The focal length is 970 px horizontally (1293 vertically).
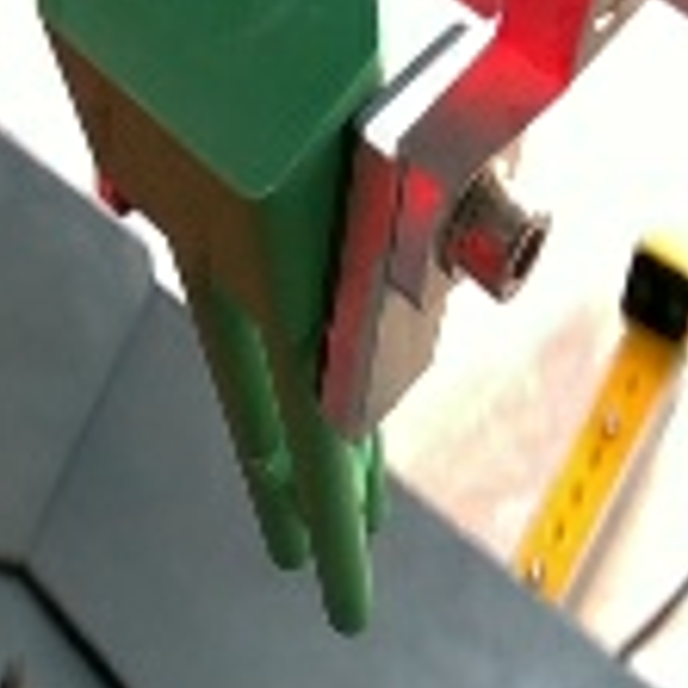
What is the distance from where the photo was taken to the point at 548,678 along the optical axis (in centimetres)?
51.3

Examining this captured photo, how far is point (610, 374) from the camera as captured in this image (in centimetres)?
62.4

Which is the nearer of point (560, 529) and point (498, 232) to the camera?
point (498, 232)

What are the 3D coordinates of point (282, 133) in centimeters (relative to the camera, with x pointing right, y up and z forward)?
(-0.7, 1.8, 11.3)

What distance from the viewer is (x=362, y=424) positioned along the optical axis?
133 mm

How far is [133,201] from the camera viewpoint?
135 mm

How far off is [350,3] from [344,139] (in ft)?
0.043

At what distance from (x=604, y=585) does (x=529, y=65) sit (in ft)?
1.863

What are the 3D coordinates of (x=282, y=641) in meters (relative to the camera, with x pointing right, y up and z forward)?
(-0.033, -0.119, 0.510)

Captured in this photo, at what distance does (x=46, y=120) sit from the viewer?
3.130ft

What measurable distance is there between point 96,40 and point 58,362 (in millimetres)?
493

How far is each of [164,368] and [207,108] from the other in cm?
53.9

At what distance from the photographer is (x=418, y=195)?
108 millimetres

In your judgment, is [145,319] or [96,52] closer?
[96,52]

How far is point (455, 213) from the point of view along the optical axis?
0.110 metres

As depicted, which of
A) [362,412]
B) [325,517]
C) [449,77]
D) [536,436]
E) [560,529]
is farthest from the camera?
[536,436]

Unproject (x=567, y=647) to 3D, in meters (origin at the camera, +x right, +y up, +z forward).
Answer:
(0.116, -0.121, 0.528)

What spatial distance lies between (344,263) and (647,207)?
0.594 m

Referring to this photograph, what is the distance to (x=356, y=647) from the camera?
1.680 ft

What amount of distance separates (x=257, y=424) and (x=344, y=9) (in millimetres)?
80

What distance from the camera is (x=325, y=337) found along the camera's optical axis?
0.432 feet

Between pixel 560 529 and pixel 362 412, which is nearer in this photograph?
pixel 362 412

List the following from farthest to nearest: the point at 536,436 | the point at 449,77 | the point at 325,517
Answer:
the point at 536,436 > the point at 325,517 > the point at 449,77
